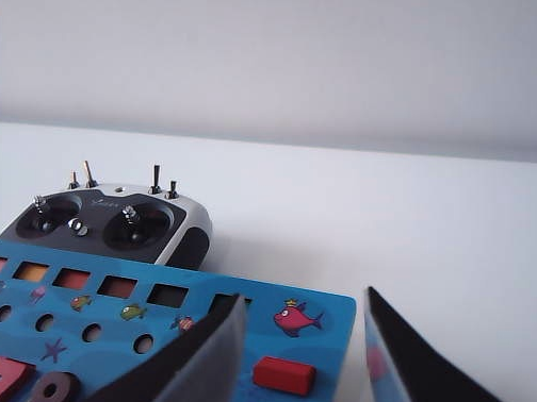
Where does the grey radio controller sit laterally compared with the fingertips, in inches? Roughly is fine. Reply in plain English.
Answer: Estimate: 6 inches to the left.
How much farther forward along the approach axis is the grey radio controller than the fingertips, in inches? Roughly is fine. Reply in plain English.
Answer: 9 inches from the fingertips.
